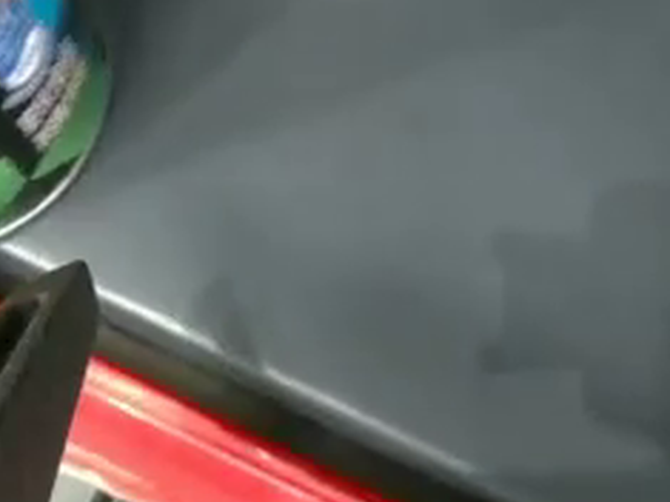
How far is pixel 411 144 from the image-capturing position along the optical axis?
7.06 inches

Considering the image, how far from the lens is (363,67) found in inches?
7.27

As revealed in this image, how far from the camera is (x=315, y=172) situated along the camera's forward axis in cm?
17.8

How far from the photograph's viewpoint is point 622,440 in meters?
0.161

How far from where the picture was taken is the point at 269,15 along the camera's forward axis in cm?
18.8

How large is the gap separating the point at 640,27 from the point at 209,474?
0.120m

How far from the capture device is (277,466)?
165 millimetres

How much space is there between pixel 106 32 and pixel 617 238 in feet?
0.344

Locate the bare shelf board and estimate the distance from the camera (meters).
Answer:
[668, 186], 0.175 meters

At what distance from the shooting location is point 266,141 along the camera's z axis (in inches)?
7.09

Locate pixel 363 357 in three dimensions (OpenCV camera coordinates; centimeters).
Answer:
(0.6, 1.9, 16.6)

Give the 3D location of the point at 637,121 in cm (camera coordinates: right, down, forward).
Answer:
(5.8, -2.5, 18.0)

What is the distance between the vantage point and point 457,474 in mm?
160

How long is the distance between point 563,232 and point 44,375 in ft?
0.331

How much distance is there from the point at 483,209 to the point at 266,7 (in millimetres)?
58
